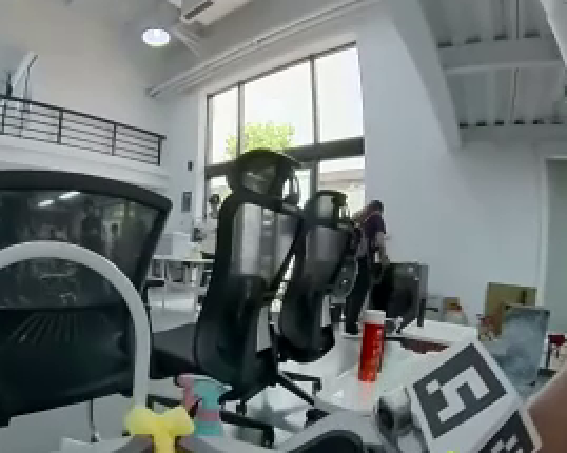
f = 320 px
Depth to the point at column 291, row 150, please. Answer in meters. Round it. I'd say 5.57m.
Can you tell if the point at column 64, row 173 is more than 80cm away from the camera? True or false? False
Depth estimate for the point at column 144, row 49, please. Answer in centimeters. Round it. 585cm or so.
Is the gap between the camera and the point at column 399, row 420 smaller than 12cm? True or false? False
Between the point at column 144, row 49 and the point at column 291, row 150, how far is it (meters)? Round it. Straight line: 3.69m.
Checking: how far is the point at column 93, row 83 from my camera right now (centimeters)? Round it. It's 495cm away.
